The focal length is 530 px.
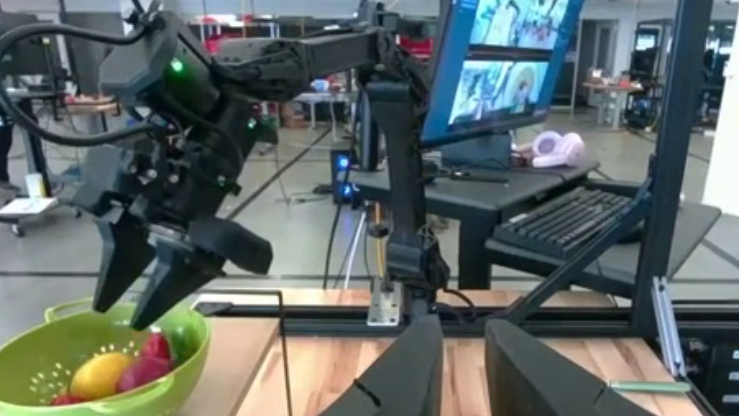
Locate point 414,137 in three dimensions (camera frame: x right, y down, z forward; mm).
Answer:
(56, -85, 654)

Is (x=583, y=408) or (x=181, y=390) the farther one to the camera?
(x=181, y=390)

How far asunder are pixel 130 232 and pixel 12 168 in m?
4.034

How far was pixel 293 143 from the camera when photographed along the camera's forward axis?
4823 millimetres

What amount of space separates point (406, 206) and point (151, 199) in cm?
34.9

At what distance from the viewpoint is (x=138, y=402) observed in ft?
1.194

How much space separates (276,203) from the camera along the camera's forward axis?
3568mm

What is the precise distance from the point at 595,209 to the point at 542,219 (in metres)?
0.131

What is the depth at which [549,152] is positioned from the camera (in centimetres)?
133.7

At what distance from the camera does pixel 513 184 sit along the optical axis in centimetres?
109.8

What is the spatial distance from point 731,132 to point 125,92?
150.07 inches

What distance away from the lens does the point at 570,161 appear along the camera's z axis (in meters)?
1.312

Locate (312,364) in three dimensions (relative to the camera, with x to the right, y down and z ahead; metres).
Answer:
(-0.062, 0.172, 0.582)

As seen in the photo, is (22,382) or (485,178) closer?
(22,382)

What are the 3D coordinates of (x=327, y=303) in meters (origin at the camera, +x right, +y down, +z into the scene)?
(-0.055, 0.127, 0.710)

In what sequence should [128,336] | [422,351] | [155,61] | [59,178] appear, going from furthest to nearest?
[59,178] → [128,336] → [155,61] → [422,351]

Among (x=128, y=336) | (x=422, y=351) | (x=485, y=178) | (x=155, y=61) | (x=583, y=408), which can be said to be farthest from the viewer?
(x=485, y=178)

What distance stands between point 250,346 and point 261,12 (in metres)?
4.317

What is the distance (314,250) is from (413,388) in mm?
2818

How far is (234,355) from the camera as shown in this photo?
0.550m

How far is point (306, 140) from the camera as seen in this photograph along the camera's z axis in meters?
4.812

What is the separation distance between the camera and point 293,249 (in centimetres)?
289.7

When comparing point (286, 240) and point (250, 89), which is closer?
point (250, 89)
